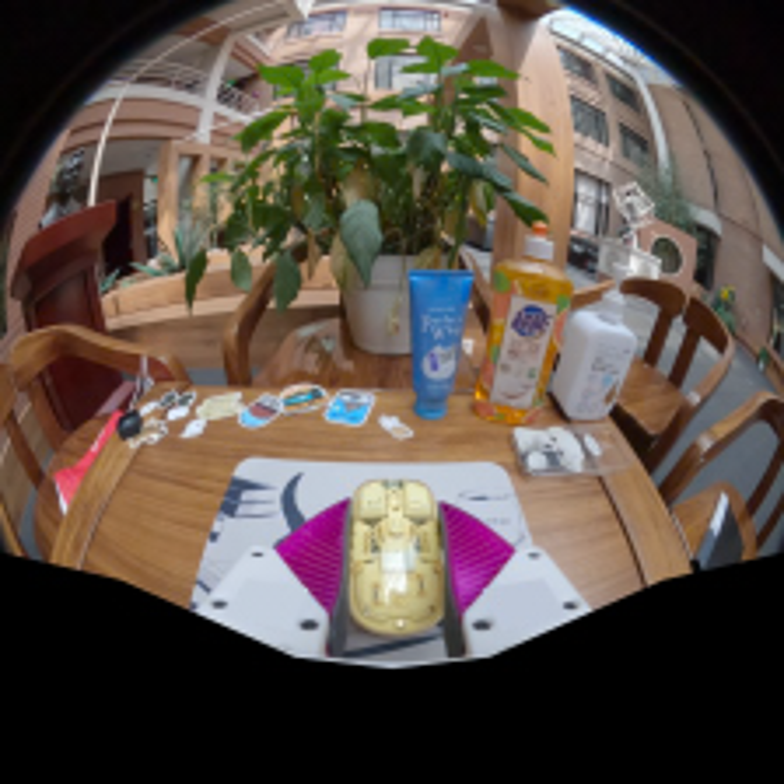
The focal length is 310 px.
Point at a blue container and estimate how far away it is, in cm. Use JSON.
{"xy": [439, 299], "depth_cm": 27.0}
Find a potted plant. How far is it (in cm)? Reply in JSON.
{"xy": [386, 201], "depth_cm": 65.1}
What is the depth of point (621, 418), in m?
0.635
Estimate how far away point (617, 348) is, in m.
0.274
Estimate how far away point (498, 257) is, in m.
1.369
